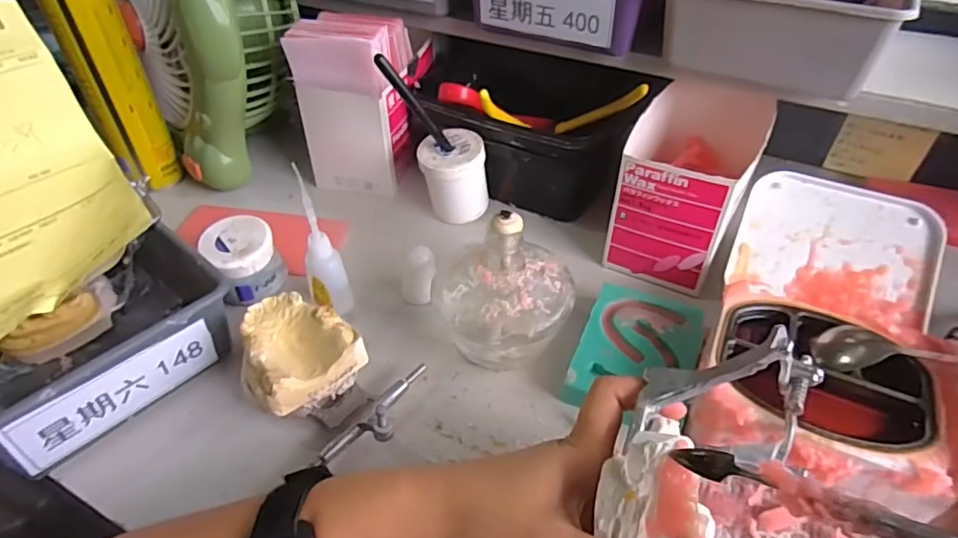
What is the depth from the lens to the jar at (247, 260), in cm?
42.2
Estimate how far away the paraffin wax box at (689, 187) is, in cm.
46.9
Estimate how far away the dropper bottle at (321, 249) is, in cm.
39.6
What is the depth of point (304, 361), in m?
0.335
